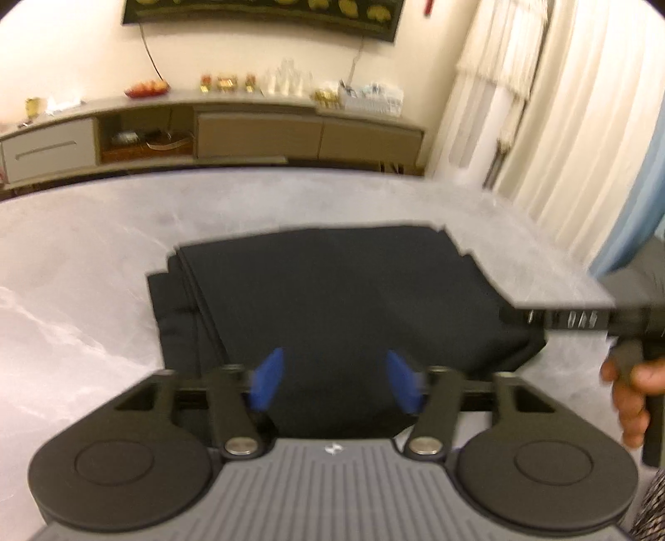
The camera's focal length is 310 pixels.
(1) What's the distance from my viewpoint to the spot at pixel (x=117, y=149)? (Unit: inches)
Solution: 44.4
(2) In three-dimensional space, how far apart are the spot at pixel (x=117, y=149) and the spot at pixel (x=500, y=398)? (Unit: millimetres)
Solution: 1670
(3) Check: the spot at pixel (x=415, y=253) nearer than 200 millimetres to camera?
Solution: No.
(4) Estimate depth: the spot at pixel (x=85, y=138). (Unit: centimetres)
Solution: 98.1
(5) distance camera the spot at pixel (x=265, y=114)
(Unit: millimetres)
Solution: 1228
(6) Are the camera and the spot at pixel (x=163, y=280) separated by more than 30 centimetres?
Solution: No.
